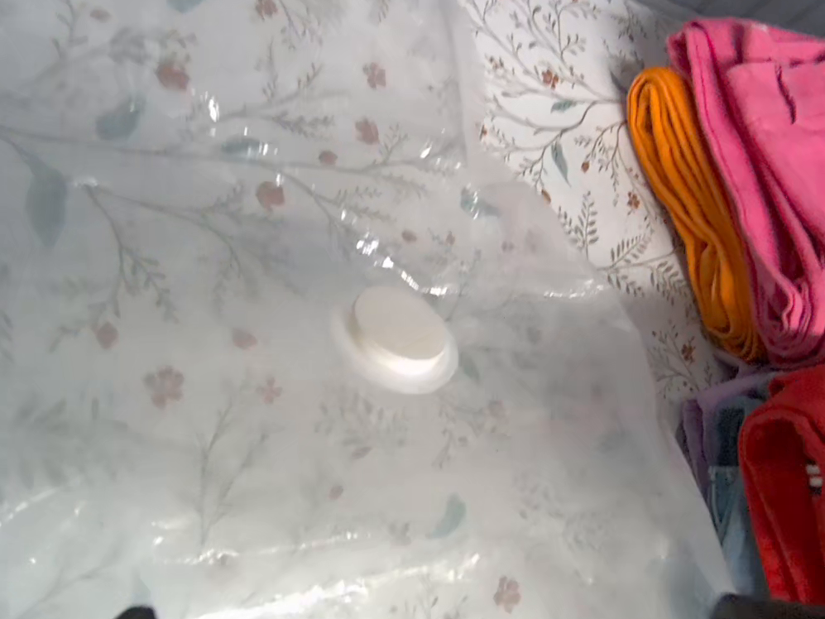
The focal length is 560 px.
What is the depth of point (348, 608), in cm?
25.5
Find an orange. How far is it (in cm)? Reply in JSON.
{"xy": [686, 211], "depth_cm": 41.0}
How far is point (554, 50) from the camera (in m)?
0.428
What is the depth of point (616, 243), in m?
0.399
